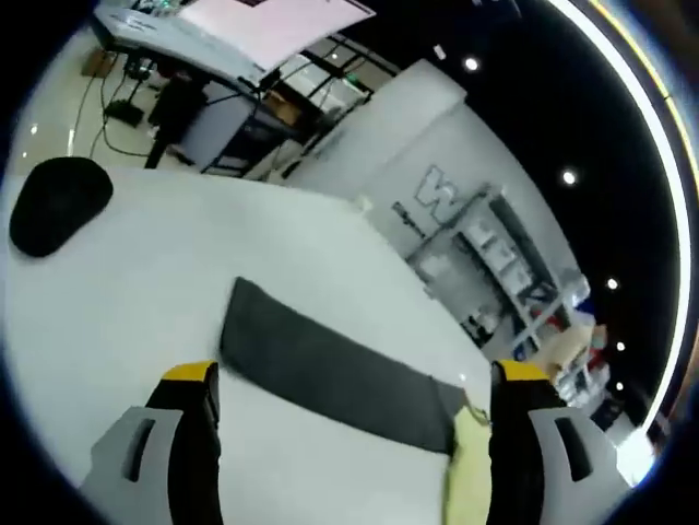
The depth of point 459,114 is 225 centimetres.
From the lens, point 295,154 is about 227 centimetres away.
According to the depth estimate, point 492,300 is 265 centimetres from the camera.
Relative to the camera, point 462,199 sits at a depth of 250 centimetres.
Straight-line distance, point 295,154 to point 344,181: 62 centimetres.
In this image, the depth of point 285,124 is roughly 178 centimetres.
